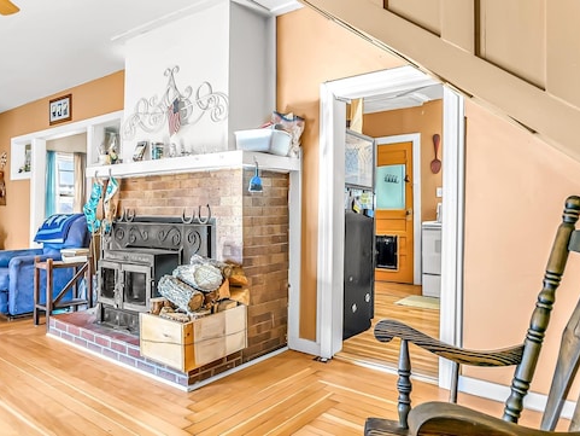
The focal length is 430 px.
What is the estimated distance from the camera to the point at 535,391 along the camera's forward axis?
94.0 inches

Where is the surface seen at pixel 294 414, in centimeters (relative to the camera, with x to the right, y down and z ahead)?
(2, 103, 226)

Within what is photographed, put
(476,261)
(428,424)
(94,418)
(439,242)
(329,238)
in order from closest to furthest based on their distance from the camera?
(428,424) < (94,418) < (476,261) < (329,238) < (439,242)

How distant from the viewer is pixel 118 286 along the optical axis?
10.3ft

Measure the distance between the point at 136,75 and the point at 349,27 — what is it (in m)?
3.00

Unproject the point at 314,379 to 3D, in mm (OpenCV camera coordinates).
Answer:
(148, 1022, 2734)

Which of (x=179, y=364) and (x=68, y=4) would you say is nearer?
(x=179, y=364)

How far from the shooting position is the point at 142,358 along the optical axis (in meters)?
2.75

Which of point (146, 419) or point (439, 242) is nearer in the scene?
point (146, 419)

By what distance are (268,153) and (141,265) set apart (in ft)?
3.95

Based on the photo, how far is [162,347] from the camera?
2535 millimetres

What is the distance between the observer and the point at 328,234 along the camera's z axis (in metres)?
3.14

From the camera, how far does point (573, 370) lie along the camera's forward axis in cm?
113

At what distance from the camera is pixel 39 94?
5.54 metres

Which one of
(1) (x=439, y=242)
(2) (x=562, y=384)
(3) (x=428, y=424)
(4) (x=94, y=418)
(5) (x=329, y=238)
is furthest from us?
(1) (x=439, y=242)

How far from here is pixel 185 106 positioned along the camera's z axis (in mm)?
3345

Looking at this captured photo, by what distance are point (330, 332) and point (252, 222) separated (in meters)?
0.98

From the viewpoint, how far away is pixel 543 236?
2.38 metres

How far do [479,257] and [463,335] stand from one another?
1.53ft

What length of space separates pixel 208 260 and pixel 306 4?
74.5 inches

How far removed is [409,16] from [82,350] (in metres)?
3.14

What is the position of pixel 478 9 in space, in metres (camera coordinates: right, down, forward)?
(0.45, -0.50, 1.07)

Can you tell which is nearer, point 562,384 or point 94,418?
point 562,384
